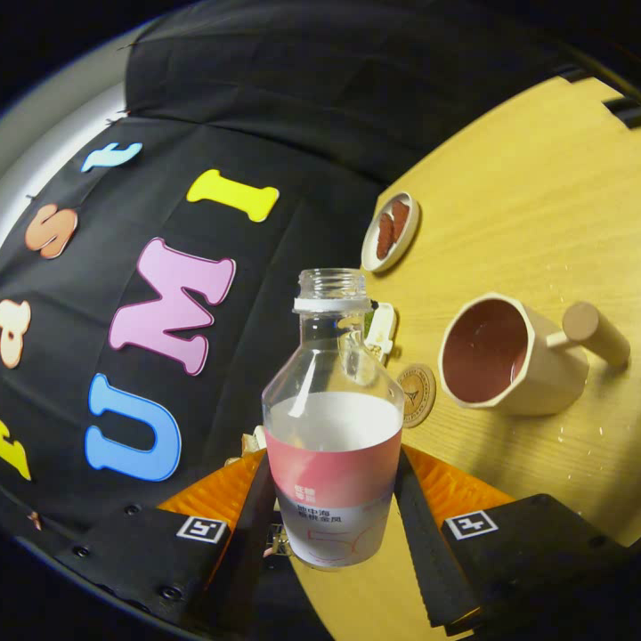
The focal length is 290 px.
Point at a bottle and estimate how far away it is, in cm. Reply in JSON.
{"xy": [332, 394], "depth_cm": 10.2}
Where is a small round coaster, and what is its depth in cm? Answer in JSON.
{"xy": [415, 379], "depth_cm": 38.2}
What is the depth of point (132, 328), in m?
0.60
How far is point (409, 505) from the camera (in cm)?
9.1
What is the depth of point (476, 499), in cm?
8.4
